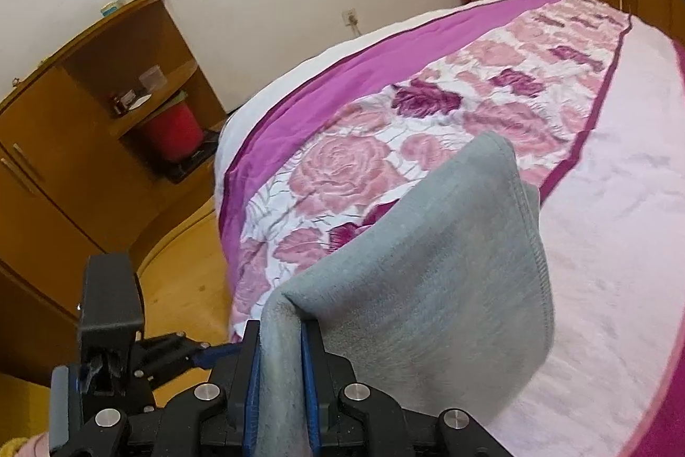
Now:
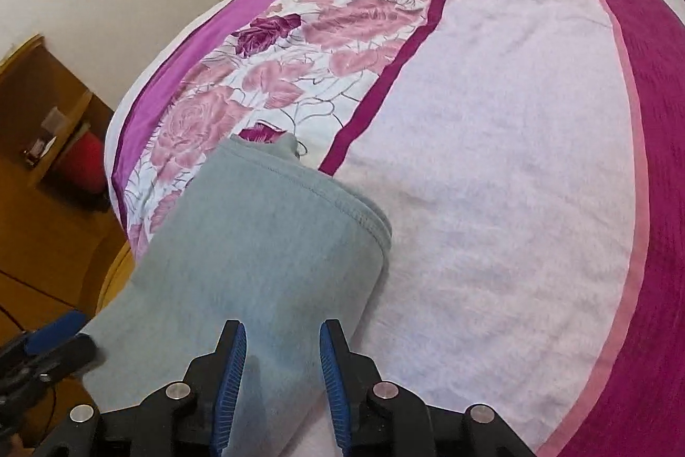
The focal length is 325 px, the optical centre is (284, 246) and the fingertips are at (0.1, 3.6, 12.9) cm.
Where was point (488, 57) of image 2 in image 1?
[606, 215]
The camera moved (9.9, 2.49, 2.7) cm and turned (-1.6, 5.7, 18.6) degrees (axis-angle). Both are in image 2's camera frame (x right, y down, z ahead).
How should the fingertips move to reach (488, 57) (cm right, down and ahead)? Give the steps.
In image 1: (606, 215)
Lens distortion: large, but it mostly cancels out here
With the camera's turn undone = (606, 215) rotated by (1.6, -5.7, -18.6) degrees = (525, 120)
Parallax in y = 120 - 57 = 63 px
Pixels from centre = 120 - 246 = -126 px
Depth = (focal length × move down - pixels from centre × move ahead) / parallax = (325 × 2.49 - (-126) × 2.7) / 63 = (809.25 - (-340.2)) / 63 = 1149.45 / 63 = 18.2 cm
Right of the camera ≈ 15.7 cm
Down from the camera ≈ -14.6 cm
From the fingertips = (right, down, depth) - fingertips = (15.7, -14.6, 18.2) - (0.1, 3.6, 12.9) = (15.6, -18.2, 5.3) cm
Between the fingers? no
